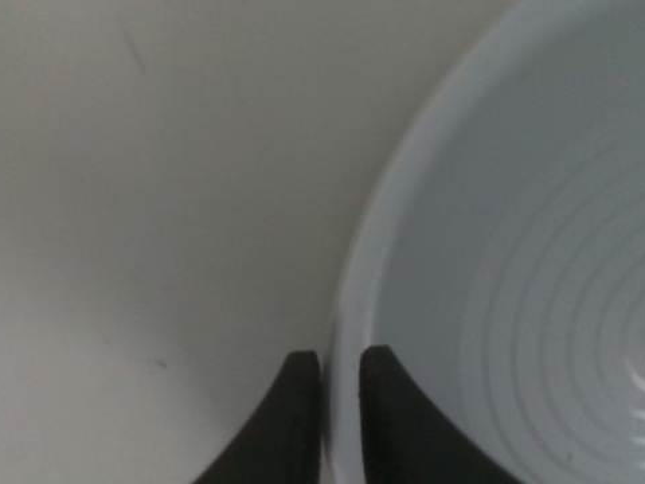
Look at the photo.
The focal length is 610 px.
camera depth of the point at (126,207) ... 12.5 cm
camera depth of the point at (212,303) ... 13.1 cm
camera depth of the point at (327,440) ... 13.0 cm
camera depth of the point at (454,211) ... 12.4 cm
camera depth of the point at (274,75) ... 12.3 cm
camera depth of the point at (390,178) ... 12.3 cm
